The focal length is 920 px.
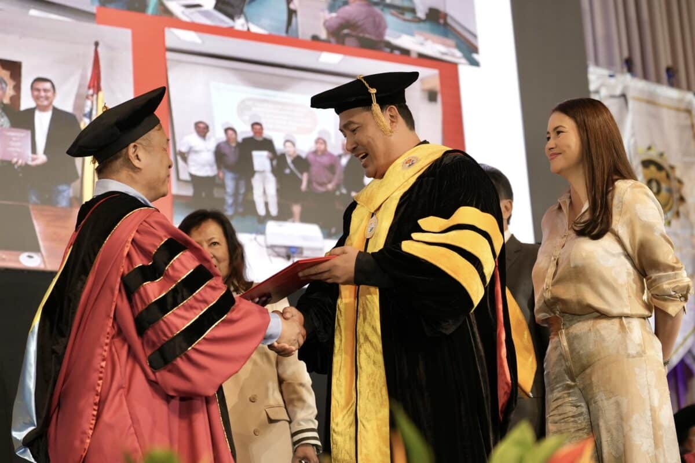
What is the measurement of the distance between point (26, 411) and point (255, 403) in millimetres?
1091

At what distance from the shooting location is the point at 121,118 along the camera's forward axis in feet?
9.42

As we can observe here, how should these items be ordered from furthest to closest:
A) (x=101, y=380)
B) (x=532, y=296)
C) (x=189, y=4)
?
(x=189, y=4) → (x=532, y=296) → (x=101, y=380)

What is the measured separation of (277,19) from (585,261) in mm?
2345

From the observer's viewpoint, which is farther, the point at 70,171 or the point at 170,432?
the point at 70,171

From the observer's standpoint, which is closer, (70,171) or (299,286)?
(299,286)

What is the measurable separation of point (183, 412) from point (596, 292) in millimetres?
1406

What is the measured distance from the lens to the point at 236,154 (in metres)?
4.46

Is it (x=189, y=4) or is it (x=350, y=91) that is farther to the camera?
(x=189, y=4)

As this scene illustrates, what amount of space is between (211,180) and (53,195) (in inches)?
29.7

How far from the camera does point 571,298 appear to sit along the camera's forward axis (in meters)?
3.11

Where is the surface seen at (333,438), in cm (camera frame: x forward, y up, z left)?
(277, -63, 4)

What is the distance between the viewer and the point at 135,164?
2914 millimetres

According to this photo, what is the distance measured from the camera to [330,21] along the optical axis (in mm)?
4906

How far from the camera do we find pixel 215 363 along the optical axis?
2633 mm

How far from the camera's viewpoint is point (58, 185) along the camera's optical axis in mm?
3957

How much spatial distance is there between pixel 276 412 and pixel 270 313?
0.83m

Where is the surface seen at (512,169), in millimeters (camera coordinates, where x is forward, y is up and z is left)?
(5301, 356, -955)

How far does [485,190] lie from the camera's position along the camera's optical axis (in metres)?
2.81

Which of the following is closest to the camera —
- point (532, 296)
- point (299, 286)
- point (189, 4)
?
point (299, 286)

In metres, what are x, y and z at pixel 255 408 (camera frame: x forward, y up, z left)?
(3.54, -0.68, 0.36)

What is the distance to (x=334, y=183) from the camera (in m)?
4.70

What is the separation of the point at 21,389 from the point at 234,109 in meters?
2.17
